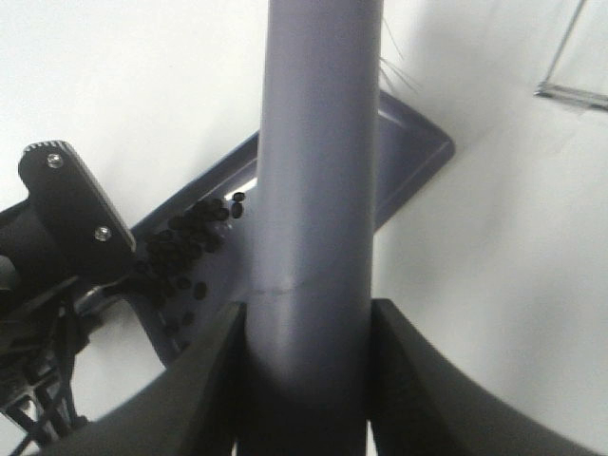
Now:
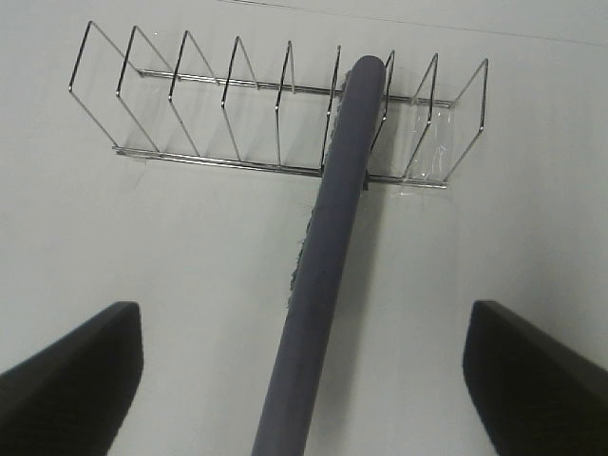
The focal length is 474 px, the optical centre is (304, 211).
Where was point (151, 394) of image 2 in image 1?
out of view
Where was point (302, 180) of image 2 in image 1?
out of view
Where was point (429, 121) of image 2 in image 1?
out of view
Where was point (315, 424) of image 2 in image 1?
out of view
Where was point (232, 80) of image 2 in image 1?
out of view
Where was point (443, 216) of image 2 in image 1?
out of view
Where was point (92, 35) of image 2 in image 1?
out of view
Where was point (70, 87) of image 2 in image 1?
out of view
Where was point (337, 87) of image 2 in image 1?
out of view
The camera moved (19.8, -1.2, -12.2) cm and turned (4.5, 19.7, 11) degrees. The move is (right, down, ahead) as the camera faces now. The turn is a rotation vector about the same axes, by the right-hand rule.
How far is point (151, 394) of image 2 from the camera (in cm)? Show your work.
Match in image 1: out of view, so can't triangulate
Depth by eye ≈ 38.3 cm
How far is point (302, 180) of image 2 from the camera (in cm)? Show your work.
Match in image 1: out of view, so can't triangulate
Depth by eye ≈ 42.7 cm
